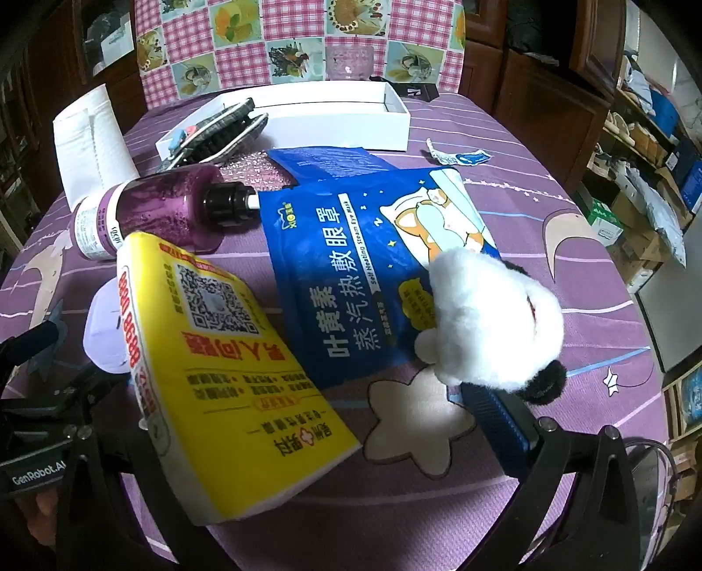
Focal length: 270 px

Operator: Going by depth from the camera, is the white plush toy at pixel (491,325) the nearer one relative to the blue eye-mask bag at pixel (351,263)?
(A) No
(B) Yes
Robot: B
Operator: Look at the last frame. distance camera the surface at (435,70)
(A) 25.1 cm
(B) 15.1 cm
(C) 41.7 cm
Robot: C
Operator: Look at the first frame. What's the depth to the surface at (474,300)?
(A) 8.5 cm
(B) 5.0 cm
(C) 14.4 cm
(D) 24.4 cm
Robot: A
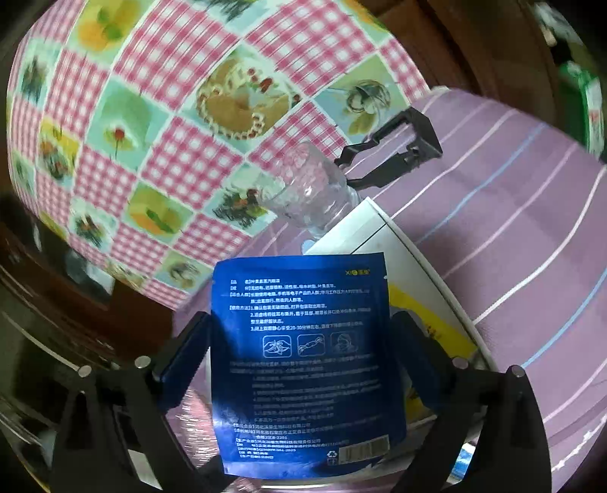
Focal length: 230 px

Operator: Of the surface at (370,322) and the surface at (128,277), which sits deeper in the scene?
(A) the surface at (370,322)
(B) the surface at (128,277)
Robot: B
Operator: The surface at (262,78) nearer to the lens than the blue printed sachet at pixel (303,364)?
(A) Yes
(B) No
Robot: B
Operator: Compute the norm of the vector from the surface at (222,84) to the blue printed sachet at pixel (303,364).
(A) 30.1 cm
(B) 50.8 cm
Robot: A
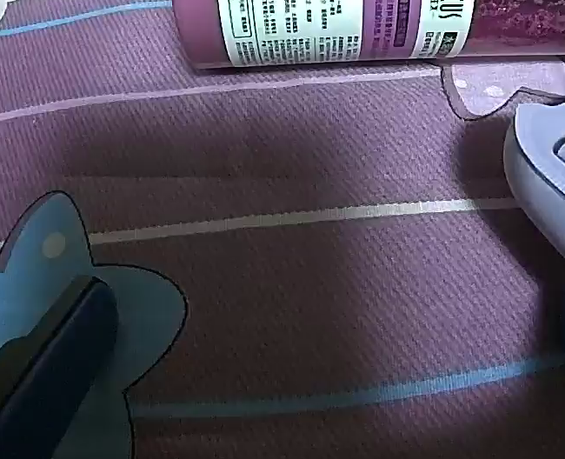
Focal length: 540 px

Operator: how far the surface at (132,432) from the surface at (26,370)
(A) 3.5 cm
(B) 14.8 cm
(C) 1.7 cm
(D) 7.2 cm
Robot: A
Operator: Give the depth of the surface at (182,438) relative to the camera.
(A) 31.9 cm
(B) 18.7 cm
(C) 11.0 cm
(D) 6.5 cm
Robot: C
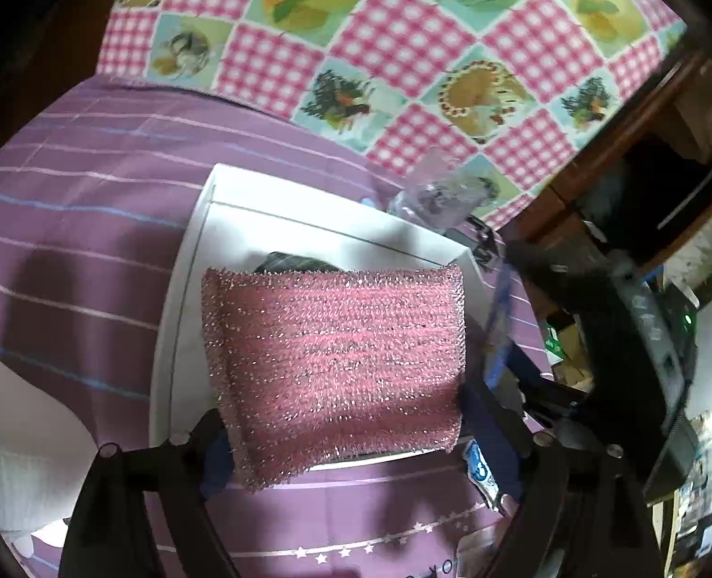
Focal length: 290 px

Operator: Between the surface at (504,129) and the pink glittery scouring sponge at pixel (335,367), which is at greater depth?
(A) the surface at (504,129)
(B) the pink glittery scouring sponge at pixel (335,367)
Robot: A
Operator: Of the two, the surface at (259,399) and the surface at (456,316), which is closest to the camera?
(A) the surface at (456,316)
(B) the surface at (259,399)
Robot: B
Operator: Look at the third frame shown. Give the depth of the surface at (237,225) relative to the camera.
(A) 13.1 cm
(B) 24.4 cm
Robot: A
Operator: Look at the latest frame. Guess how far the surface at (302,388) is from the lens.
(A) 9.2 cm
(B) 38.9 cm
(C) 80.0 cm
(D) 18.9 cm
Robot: A
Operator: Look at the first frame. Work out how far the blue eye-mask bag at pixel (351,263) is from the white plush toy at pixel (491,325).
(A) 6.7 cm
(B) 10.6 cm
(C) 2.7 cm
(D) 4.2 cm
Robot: A
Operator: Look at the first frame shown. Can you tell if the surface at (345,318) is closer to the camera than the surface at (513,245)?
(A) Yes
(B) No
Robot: A
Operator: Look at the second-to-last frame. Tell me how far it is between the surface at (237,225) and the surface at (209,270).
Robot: 1.4 cm
